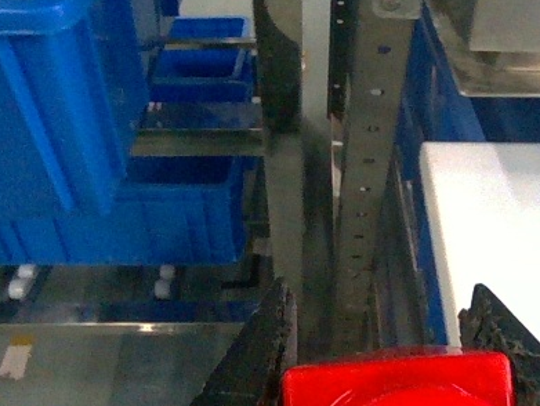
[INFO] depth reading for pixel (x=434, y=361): 8 cm
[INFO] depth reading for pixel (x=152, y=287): 93 cm
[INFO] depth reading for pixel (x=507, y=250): 35 cm
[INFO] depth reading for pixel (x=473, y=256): 35 cm
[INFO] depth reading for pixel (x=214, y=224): 87 cm
